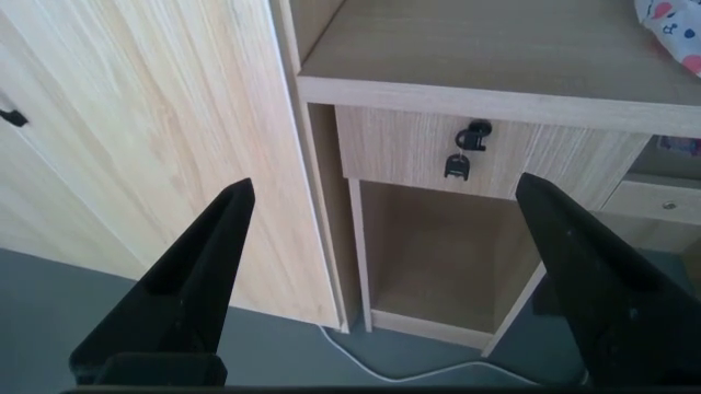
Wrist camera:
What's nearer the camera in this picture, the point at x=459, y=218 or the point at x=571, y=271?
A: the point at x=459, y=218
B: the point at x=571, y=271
B

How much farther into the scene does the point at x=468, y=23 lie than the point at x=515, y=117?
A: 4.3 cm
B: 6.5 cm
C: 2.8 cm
B

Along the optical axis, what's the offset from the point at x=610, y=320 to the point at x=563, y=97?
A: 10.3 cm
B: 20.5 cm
B

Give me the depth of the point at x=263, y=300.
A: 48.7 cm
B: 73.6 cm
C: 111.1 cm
B

